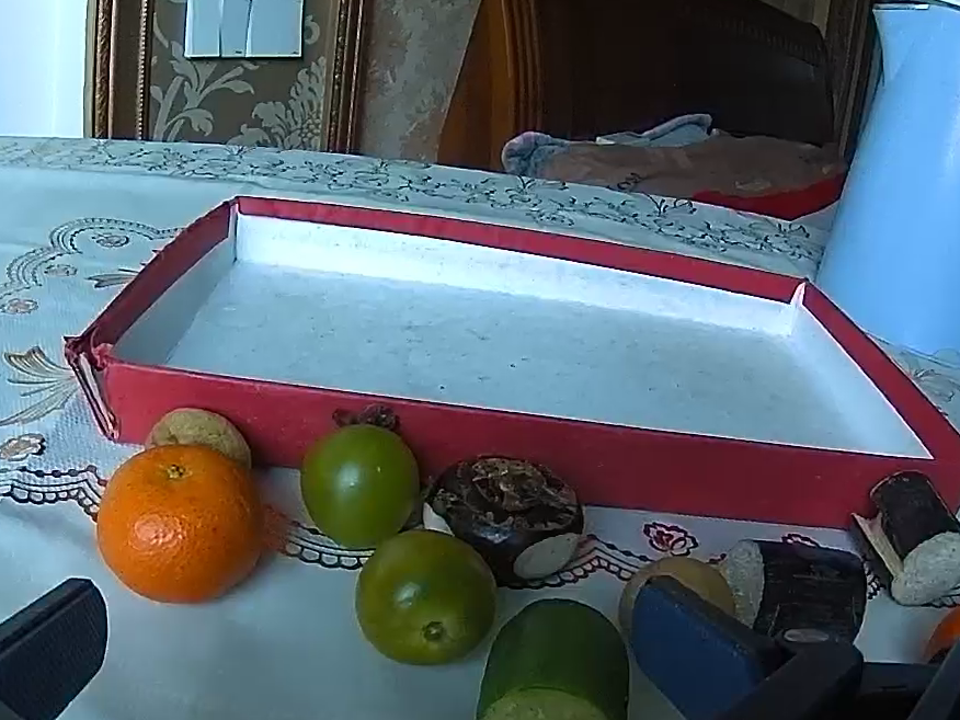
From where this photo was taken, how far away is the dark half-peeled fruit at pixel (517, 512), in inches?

8.7 inches

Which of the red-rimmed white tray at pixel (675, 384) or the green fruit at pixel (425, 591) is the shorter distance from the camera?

the green fruit

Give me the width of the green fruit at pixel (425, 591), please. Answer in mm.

33 millimeters

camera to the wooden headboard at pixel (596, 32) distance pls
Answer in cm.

137.0 centimeters

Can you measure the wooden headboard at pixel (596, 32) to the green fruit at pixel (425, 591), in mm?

1436 millimeters

